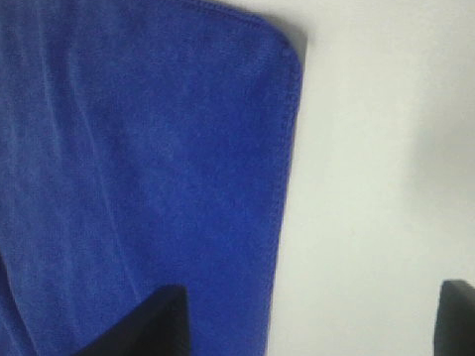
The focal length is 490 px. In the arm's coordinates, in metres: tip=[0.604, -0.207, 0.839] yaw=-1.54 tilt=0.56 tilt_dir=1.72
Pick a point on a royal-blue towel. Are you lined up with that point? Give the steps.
Royal-blue towel: pixel (144, 98)
Spot straight below the gripper: (435, 183)
Offset right in the picture ≈ -0.148 m
Offset up in the picture ≈ 0.015 m
Picture right, in the arm's axes = (cos(yaw), sin(yaw)) = (cos(-1.54), sin(-1.54)) = (0.031, -1.000)
Picture up, in the arm's axes = (-sin(yaw), cos(yaw)) = (1.000, 0.031)
Move = offset right * picture right + offset up * picture up = -0.148 * (0.031, -1.000) + 0.015 * (1.000, 0.031) = (0.010, 0.148) m
Goal = tip + move = (0.604, -0.207) + (0.010, 0.148) = (0.614, -0.059) m
Distance to move = sqrt(0.010^2 + 0.148^2) = 0.148 m
Lined up (within 0.02 m)? 0.148 >= 0.02, so no
